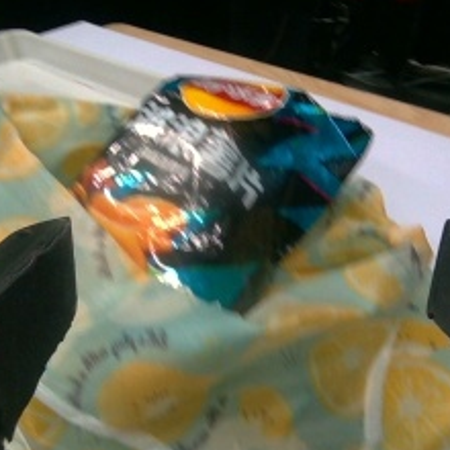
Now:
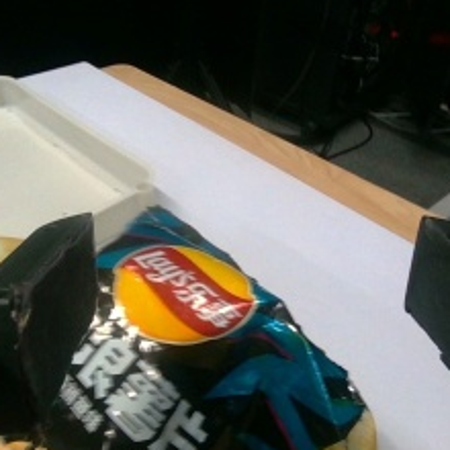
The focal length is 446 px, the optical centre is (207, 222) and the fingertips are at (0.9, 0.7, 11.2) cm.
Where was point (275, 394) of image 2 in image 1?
[307, 167]
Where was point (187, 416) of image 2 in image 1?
[248, 170]
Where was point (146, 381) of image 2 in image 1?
[219, 139]
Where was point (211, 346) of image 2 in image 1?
[261, 121]
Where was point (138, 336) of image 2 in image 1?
[207, 116]
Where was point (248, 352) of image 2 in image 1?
[285, 132]
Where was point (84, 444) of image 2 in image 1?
[180, 186]
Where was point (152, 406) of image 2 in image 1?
[225, 155]
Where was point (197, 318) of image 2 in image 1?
[249, 104]
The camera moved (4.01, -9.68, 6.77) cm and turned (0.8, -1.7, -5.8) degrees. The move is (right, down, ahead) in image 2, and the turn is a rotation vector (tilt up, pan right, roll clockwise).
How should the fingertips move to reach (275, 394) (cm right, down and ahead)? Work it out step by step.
In image 1: (307, 167)
Lens distortion: small
Corrected for the turn = (307, 167) rotated by (-0.8, 1.7, 5.8) degrees = (326, 184)
Shift in y = 184 − 394 = -210 px
Pixels from centre = 184 − 222 = -38 px
Depth = (focal length × move down − pixels from centre × move ahead) / shift = (446 × (-9.68) − (-38) × 6.77) / (-210) = (-4317.28 − (-257.26)) / (-210) = -4060.02 / (-210) = 19.3 cm
Right of the camera = (x − centre x) × depth / focal length = (275 − 207) × 19.3 / 446 = 2.9 cm
Down from the camera = (y − centre y) × depth / focal length = (394 − 222) × 19.3 / 446 = 7.4 cm
From the fingertips = (right, down, depth) − fingertips = (2.9, 7.4, 19.3) − (0.9, 0.7, 11.2) = (2.0, 6.7, 8.1) cm
Between the fingers? no
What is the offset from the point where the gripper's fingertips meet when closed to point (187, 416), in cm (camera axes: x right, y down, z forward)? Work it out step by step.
In image 1: (248, 170)
Lens distortion: small
Corrected for the turn = (248, 170) rotated by (-0.8, 1.7, 5.8) degrees = (266, 181)
Shift in y = 181 − 416 = -235 px
Pixels from centre = 181 − 222 = -41 px
Depth = (focal length × move down − pixels from centre × move ahead) / shift = (446 × (-9.68) − (-41) × 6.77) / (-235) = (-4317.28 − (-277.57)) / (-235) = -4039.71 / (-235) = 17.2 cm
Right of the camera = (x − centre x) × depth / focal length = (187 − 207) × 17.2 / 446 = -0.8 cm
Down from the camera = (y − centre y) × depth / focal length = (416 − 222) × 17.2 / 446 = 7.5 cm
From the fingertips = (right, down, depth) − fingertips = (-0.8, 7.5, 17.2) − (0.9, 0.7, 11.2) = (-1.7, 6.8, 6.0) cm
Between the fingers? no
